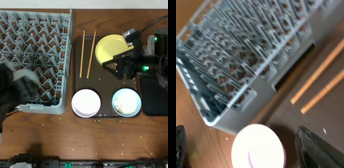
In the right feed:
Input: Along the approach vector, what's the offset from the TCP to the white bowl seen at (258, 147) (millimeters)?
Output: Around 187 millimeters to go.
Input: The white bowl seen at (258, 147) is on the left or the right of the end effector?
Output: Hmm, right.
